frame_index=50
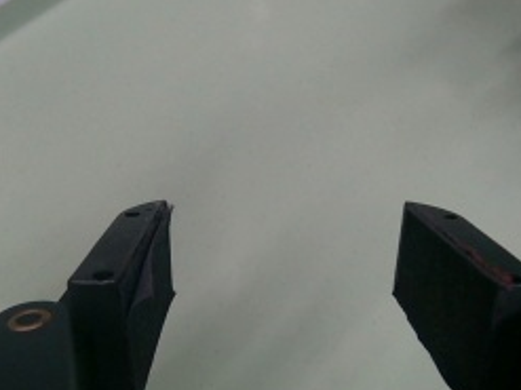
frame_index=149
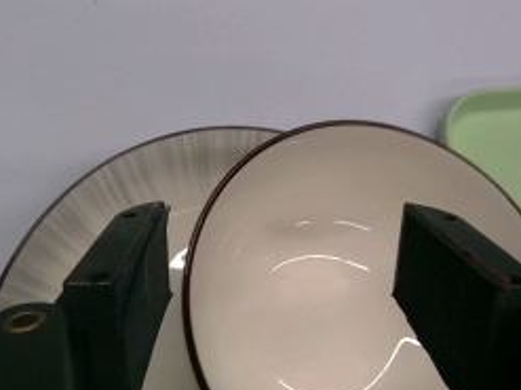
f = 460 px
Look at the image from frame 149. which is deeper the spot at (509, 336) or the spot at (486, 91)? the spot at (486, 91)
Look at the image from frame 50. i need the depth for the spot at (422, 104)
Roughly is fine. 284 mm
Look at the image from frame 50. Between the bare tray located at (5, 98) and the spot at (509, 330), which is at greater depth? the bare tray located at (5, 98)
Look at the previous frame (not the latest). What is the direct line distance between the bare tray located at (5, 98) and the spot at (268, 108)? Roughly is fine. 142 mm
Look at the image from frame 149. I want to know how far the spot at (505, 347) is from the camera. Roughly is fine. 74 mm
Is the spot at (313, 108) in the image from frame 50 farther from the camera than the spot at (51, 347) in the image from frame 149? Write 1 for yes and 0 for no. 1
